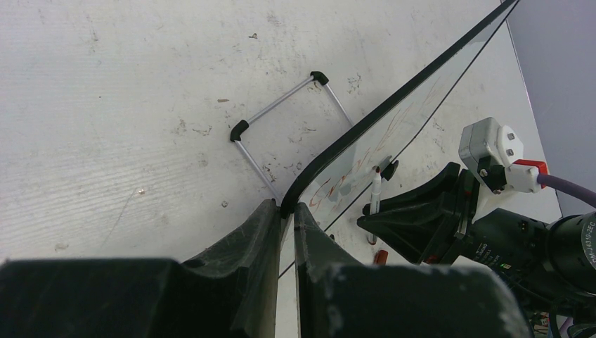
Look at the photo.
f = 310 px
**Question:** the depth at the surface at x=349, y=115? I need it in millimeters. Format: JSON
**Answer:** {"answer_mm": 411}

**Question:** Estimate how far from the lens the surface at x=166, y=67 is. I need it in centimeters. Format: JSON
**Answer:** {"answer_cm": 30.0}

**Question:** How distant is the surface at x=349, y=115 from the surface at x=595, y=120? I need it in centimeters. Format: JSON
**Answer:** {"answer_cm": 63.8}

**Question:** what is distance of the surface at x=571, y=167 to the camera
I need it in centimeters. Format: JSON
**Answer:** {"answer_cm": 71.0}

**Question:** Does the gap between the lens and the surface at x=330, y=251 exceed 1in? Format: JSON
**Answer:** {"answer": true}

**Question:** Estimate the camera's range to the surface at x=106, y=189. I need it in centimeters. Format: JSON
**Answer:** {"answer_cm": 26.0}

